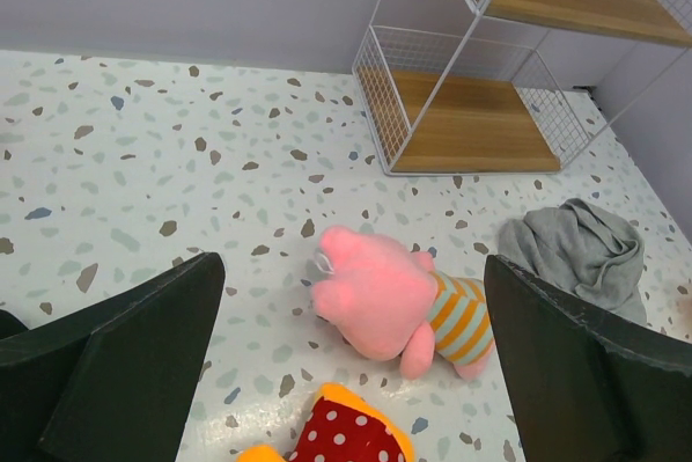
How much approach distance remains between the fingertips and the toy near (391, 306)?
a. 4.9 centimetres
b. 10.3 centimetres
b. 10.3 centimetres

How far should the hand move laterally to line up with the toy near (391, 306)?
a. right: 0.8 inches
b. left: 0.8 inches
a. right: 0.8 inches

